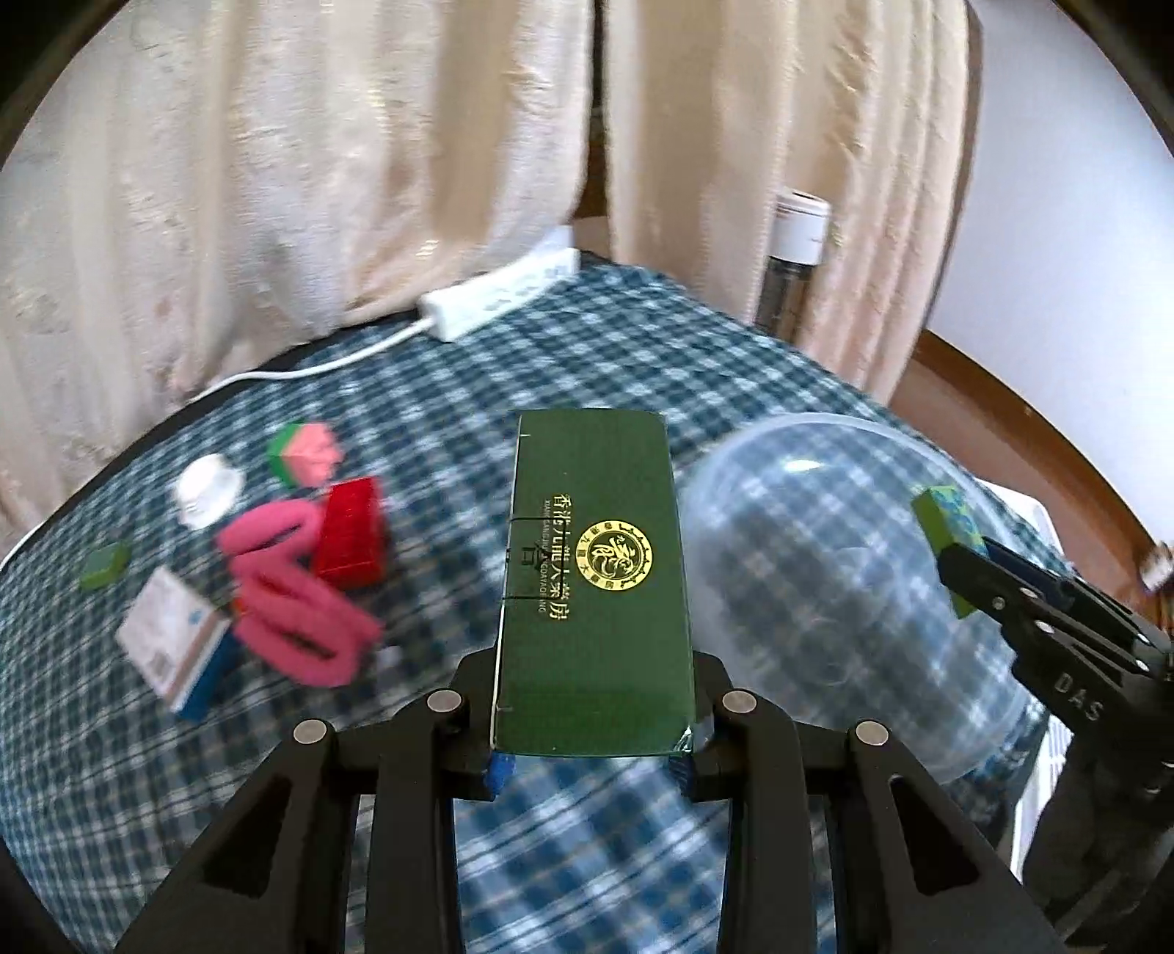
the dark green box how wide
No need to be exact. Around 3 cm
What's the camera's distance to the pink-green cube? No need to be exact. Around 25 cm
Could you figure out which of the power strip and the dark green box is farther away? The power strip
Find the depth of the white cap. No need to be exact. Around 25 cm
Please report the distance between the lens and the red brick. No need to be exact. Around 22 cm
